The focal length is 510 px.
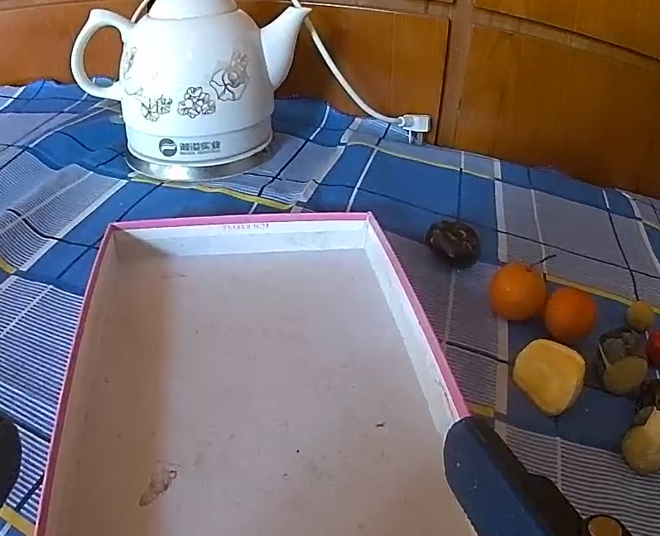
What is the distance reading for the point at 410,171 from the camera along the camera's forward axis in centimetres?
50.2

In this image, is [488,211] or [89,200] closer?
[89,200]

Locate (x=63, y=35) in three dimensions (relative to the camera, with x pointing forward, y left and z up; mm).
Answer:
(619, 378, 350)

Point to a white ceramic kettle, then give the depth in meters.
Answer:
(190,76), 0.405 meters

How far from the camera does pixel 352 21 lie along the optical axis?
1.785ft

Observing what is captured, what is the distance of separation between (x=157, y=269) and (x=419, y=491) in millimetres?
226

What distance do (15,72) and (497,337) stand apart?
79.1cm

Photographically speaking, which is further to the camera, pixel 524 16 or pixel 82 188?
pixel 524 16

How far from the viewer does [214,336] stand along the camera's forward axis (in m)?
0.29

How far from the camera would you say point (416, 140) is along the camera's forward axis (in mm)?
578

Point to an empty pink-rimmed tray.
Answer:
(422, 304)

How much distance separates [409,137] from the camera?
58.2 cm

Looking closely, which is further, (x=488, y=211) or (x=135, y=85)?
(x=488, y=211)

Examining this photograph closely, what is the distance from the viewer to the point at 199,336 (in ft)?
0.96

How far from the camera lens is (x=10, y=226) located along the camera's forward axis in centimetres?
35.0

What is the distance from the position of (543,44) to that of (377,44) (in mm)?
197

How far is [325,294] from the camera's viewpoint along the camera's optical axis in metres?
0.34

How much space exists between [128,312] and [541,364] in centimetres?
25.7

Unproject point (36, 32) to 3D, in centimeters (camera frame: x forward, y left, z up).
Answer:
(62.0, 42.9, 36.6)
